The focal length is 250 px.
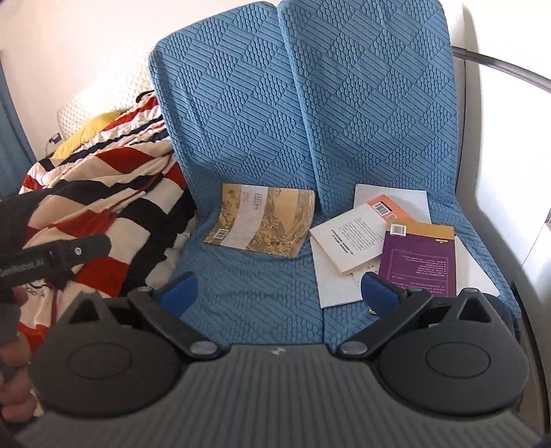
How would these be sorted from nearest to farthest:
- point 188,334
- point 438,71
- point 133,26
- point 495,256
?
point 188,334 → point 438,71 → point 495,256 → point 133,26

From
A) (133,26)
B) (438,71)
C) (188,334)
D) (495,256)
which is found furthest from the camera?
(133,26)

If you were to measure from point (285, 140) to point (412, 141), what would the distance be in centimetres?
29.3

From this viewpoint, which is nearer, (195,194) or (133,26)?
(195,194)

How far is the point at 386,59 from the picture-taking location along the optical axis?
40.8 centimetres

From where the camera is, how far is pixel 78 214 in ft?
1.64

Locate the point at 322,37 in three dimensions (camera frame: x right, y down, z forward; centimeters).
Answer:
(8.0, -34.1, 40.1)

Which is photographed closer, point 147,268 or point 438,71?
point 438,71

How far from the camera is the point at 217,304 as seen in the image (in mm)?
478

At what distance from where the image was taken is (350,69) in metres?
0.43

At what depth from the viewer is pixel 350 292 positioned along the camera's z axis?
435 millimetres

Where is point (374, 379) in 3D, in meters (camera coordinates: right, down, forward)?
(0.021, 0.036, 0.044)

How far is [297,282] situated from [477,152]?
56.7 centimetres

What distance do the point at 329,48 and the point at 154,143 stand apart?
1.932ft

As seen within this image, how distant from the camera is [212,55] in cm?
47.2

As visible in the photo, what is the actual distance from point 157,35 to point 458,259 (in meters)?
1.87

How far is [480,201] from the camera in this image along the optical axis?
530 mm

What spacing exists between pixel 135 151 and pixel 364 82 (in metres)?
0.66

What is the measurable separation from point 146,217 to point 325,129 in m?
0.46

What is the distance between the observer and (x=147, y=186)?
615mm

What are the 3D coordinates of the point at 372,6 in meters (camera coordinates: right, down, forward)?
(0.181, -0.408, 0.349)

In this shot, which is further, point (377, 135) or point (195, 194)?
point (195, 194)

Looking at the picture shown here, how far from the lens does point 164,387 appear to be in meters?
0.04
